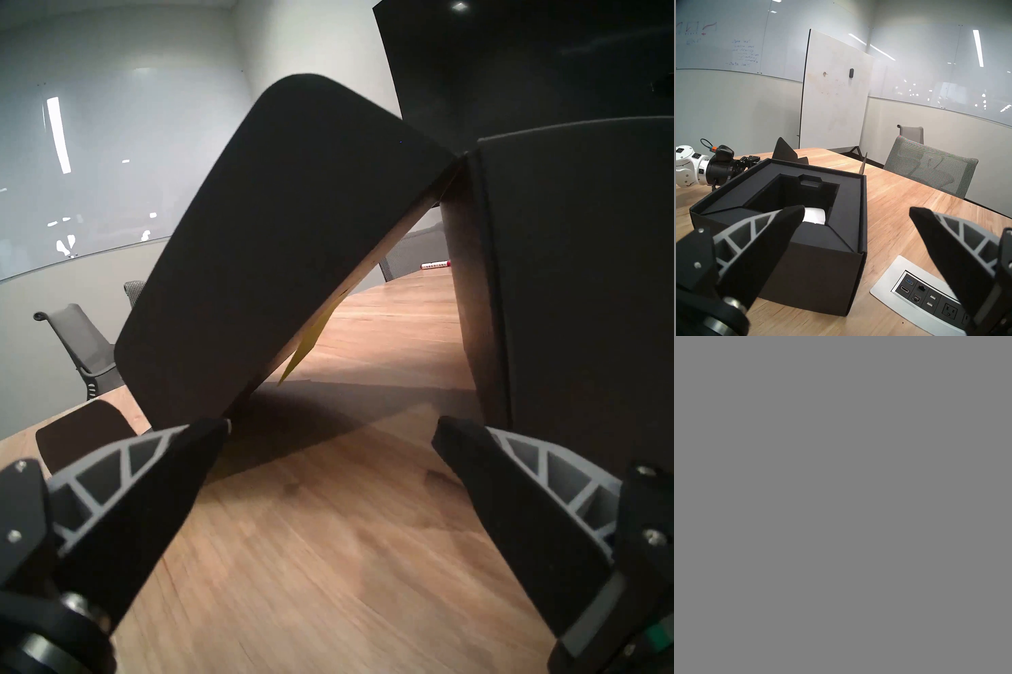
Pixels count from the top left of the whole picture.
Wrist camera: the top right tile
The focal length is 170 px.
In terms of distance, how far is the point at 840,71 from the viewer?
6.878 ft

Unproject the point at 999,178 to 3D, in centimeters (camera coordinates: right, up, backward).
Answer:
(193.8, -13.7, -170.6)

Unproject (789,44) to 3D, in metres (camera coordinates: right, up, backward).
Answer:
(-0.668, 1.462, -1.781)

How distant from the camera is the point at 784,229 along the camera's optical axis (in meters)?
0.089

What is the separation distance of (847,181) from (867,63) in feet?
8.571

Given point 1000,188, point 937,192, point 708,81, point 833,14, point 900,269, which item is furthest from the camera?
point 833,14

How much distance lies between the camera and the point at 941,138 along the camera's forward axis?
2143 millimetres

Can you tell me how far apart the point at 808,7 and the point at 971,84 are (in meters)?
2.283

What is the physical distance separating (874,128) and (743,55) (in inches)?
84.73

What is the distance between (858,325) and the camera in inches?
8.39

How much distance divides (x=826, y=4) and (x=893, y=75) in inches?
55.58

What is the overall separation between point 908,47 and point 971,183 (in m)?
2.188

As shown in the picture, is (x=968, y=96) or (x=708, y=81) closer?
(x=708, y=81)

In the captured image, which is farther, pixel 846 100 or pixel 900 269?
pixel 846 100

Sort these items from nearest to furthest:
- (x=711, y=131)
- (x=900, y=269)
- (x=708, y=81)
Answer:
(x=900, y=269), (x=708, y=81), (x=711, y=131)

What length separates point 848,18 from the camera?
2.137 m

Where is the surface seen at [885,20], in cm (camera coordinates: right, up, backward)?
(67.3, 247.0, -231.7)

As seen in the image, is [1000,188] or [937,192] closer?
[937,192]

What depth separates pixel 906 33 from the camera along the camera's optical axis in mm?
2168

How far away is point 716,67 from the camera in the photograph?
137.6 centimetres

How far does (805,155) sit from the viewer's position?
0.896 meters

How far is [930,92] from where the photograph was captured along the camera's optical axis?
213.1 centimetres

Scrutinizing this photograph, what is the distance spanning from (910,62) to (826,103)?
4.686ft
